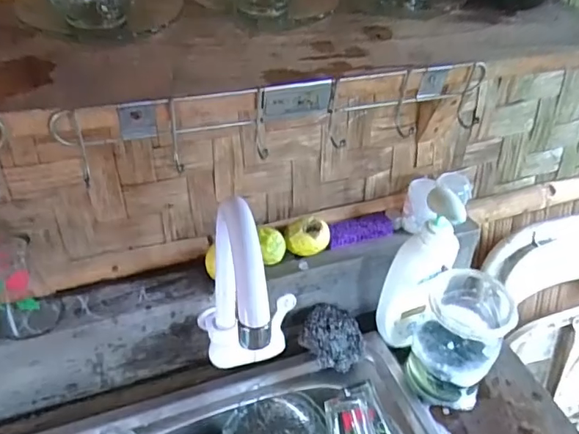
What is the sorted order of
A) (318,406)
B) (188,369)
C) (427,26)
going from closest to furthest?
(427,26) → (318,406) → (188,369)

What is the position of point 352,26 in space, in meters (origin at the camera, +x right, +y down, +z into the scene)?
(0.059, -0.179, 0.481)

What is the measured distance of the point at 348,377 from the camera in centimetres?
67.4

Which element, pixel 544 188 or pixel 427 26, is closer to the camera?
pixel 427 26

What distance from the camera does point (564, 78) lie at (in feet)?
2.54

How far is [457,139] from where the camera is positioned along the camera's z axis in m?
0.75

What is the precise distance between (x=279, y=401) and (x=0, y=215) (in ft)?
1.30

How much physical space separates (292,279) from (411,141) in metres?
0.26

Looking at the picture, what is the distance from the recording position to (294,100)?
1.327ft

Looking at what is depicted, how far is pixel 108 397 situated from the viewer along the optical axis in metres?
0.65

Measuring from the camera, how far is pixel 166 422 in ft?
2.08

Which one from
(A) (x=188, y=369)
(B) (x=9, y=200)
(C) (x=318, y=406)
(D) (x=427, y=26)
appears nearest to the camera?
(D) (x=427, y=26)

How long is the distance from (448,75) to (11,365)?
21.92 inches

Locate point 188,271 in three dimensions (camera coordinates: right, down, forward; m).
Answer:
(-0.133, 0.072, 0.672)

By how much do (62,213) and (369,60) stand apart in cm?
39.7

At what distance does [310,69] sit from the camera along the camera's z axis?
0.41 m

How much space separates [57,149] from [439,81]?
40.1 centimetres

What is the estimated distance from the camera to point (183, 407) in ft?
2.10

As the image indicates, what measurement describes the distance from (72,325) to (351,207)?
39.9 centimetres

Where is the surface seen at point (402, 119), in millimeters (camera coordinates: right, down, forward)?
(156, -134, 707)

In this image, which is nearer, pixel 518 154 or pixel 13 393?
pixel 13 393

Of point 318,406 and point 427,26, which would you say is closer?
point 427,26

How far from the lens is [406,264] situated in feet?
2.08
